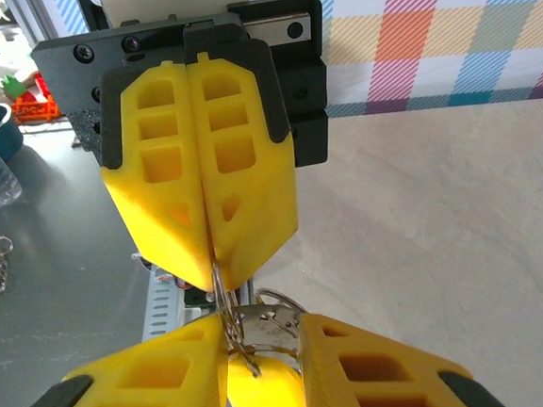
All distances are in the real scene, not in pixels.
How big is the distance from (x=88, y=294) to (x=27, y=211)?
0.669ft

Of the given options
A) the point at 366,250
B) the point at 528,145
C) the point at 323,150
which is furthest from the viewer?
the point at 528,145

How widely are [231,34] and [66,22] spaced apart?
603mm

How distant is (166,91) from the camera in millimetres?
105

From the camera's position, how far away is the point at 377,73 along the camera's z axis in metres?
0.702

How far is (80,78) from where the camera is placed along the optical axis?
0.404ft

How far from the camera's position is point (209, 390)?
0.202ft

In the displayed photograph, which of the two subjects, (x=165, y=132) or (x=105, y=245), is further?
(x=105, y=245)

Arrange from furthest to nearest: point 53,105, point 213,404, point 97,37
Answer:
1. point 53,105
2. point 97,37
3. point 213,404

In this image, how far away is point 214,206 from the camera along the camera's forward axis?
86 mm

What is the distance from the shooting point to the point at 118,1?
133 mm

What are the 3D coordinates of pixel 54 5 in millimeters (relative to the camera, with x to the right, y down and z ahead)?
(-337, -308, 551)

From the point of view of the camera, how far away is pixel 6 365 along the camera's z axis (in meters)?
0.416

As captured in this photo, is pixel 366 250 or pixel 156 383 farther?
pixel 366 250

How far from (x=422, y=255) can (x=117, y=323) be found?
0.400 meters

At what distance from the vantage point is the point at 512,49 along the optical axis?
69.9 centimetres

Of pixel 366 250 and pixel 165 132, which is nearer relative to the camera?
pixel 165 132

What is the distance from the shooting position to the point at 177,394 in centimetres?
6.0

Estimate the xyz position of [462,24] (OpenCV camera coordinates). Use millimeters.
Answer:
(333, -312, 648)

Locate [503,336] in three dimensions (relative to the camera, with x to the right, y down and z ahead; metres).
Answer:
(0.263, 0.151, 0.429)

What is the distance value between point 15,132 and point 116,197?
697mm

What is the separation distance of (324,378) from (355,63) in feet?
2.292

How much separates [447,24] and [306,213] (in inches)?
16.70
